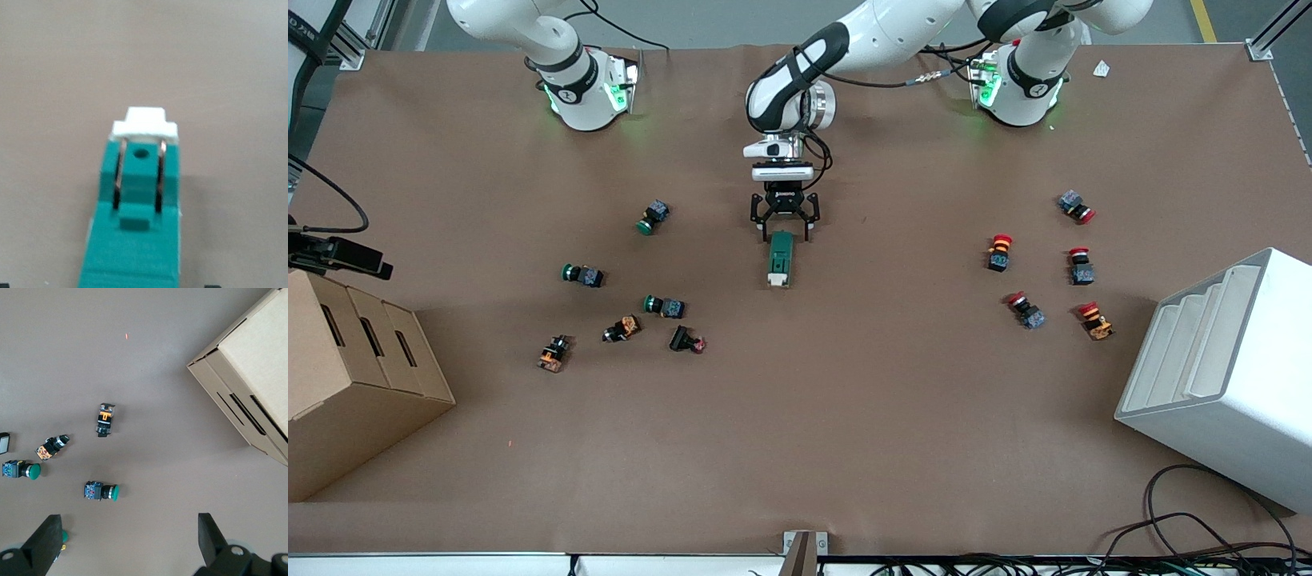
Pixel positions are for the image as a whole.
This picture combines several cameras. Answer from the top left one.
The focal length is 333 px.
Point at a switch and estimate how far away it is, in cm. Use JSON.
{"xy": [129, 269], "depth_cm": 14.6}
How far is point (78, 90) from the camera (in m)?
0.335
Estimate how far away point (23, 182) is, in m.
0.234
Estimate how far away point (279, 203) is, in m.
0.218
